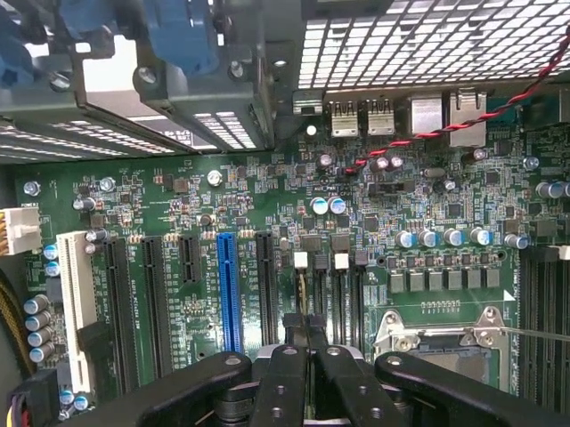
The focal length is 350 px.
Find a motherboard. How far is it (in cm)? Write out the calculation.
Position in the image: (200, 248)
Edges: (27, 276), (518, 253)
Apparent size = sqrt((518 - 27)^2 + (276 - 253)^2) = 492 px
Real size: about 27.4 cm
Distance = focal length * real size / apparent size = 350 * 27.4 / 492 = 19.5 cm
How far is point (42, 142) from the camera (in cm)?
12.6
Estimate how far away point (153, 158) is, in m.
0.19
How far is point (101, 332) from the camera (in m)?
0.18
